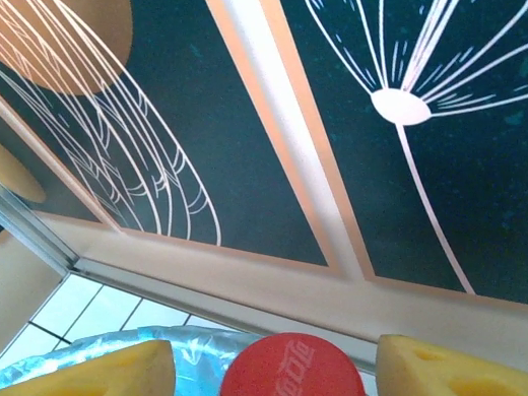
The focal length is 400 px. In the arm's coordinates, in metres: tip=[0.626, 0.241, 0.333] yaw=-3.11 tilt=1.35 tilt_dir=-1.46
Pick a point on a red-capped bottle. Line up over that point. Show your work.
Red-capped bottle: pixel (290, 391)
Going straight down, the gripper lands at: (273, 358)
Offset right in the picture ≈ 0.008 m
Offset up in the picture ≈ -0.015 m
Picture right, in the arm's axes = (cos(yaw), sin(yaw)) = (cos(-3.11), sin(-3.11)) = (-1.000, -0.032)
Picture up, in the arm's axes = (-sin(yaw), cos(yaw)) = (0.032, -1.000)
Move = offset right · picture right + offset up · picture up = 0.008 · (-1.000, -0.032) + (-0.015) · (0.032, -1.000) = (-0.008, 0.015) m
Target = tip + move = (0.626, 0.241) + (-0.008, 0.015) = (0.618, 0.256) m
Length of the move = √((-0.008)² + 0.015²) = 0.017 m
Lined up to begin with (within 0.02 m)? 0.017 < 0.02, so yes
